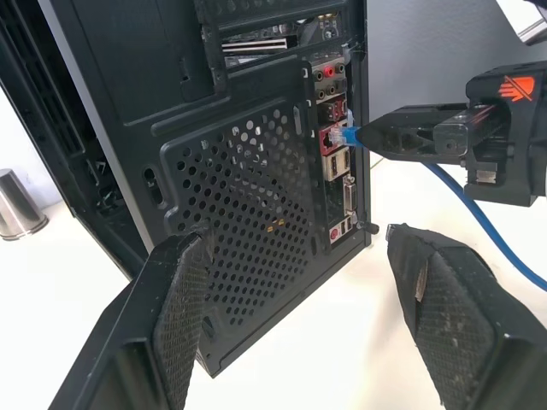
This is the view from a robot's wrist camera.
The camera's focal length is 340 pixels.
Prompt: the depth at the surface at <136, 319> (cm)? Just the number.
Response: 6.1

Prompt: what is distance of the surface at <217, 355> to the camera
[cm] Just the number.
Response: 22.9

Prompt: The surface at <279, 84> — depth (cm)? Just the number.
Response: 20.0

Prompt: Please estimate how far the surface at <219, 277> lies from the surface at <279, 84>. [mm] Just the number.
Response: 123

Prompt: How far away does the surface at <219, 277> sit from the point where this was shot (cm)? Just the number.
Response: 20.9

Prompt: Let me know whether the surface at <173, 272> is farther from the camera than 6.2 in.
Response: no

